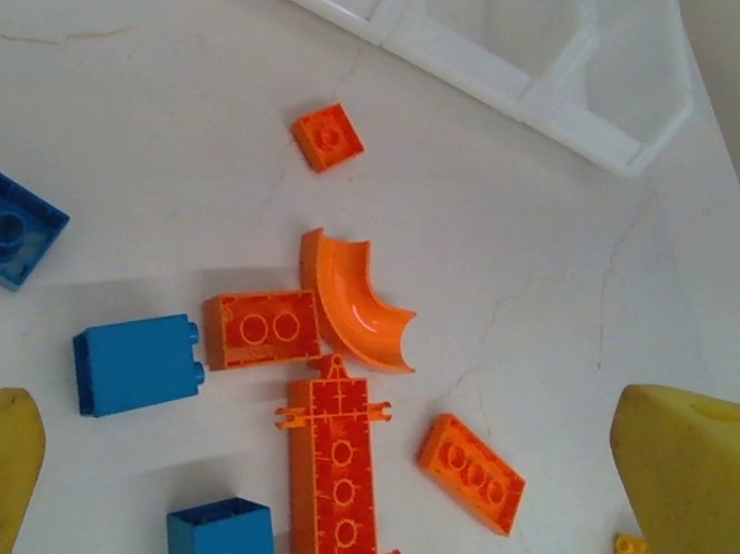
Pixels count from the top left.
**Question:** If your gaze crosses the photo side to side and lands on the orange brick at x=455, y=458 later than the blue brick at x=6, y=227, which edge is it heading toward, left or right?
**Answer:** right

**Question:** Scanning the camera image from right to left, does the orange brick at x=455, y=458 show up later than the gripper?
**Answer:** no

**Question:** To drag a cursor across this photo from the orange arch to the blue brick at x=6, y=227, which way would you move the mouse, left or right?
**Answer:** left

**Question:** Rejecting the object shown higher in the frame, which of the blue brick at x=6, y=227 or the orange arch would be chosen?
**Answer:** the orange arch

